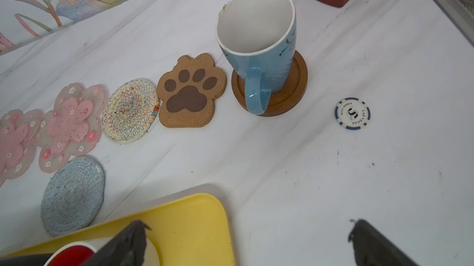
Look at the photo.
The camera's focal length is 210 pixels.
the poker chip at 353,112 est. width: 41mm
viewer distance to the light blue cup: 259mm
